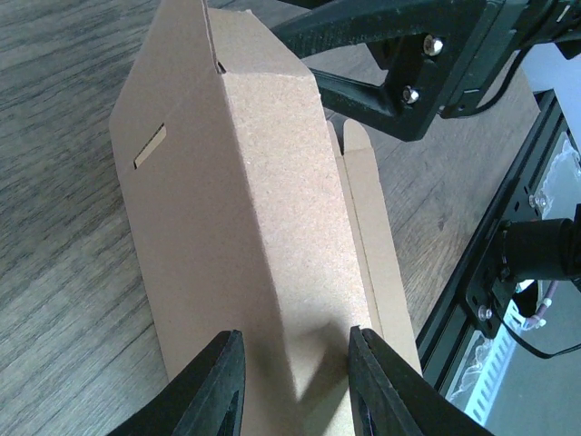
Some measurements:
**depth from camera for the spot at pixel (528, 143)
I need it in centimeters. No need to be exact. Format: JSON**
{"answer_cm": 48}

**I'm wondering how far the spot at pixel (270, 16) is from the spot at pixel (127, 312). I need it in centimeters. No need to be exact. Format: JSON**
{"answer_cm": 22}

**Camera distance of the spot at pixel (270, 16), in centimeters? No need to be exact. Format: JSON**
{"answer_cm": 26}

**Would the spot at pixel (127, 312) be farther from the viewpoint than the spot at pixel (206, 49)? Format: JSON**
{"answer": true}

